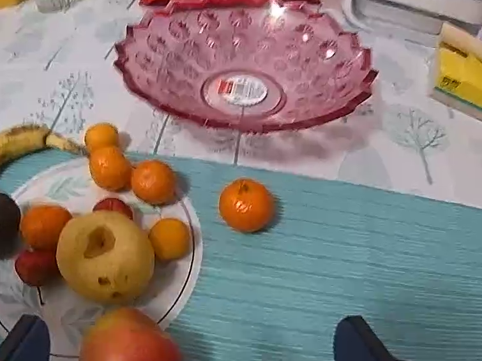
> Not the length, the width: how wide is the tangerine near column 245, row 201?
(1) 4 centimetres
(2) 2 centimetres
(1)
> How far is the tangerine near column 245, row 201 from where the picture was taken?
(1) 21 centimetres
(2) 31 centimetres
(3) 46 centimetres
(2)
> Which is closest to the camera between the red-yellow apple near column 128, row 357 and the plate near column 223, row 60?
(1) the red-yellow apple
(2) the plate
(1)
